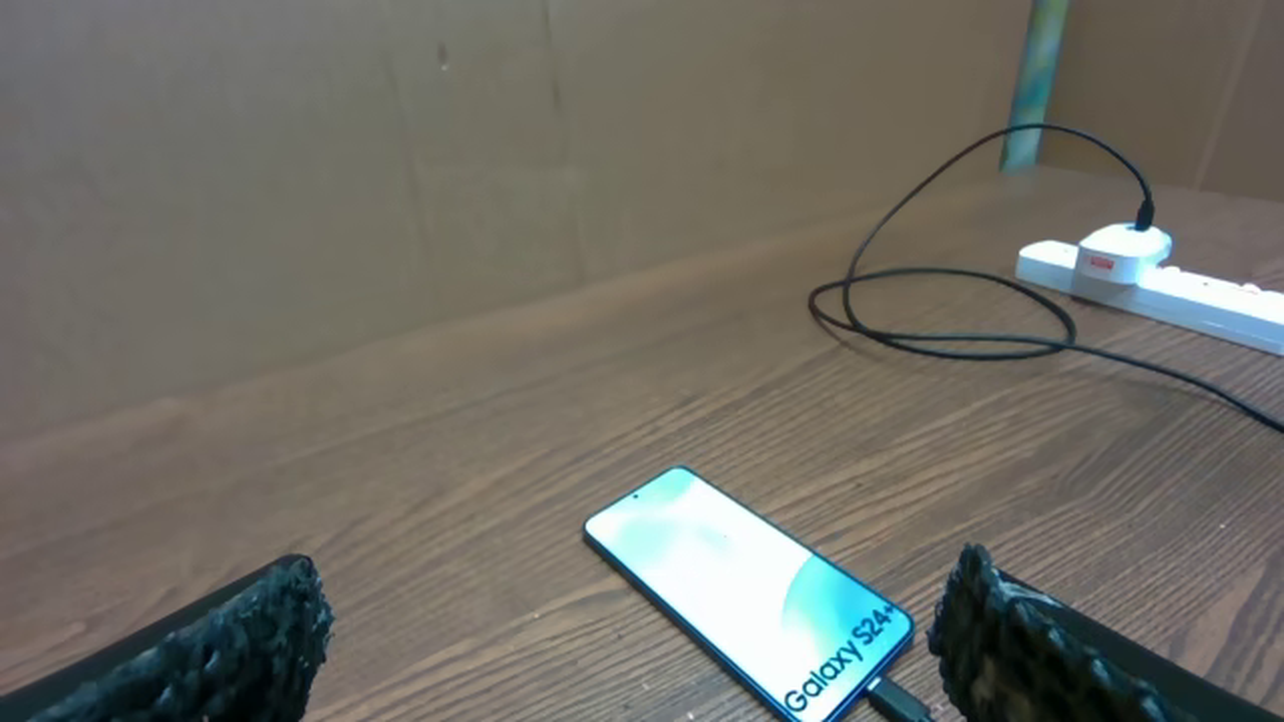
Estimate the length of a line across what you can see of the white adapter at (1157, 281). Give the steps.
Physical size: about 6.6 cm
Edges: (1148, 315), (1170, 238)
Apparent size = sqrt((1170 - 1148)^2 + (315 - 238)^2) = 80 px
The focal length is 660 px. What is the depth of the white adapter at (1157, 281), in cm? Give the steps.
Depth = focal length * physical size / apparent size = 660 * 6.6 / 80 = 54.5 cm
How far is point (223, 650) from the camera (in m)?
0.074
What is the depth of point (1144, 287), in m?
0.512
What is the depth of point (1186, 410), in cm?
40.8
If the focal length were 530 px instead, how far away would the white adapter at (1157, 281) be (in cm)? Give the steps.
Depth = focal length * physical size / apparent size = 530 * 6.6 / 80 = 43.7 cm
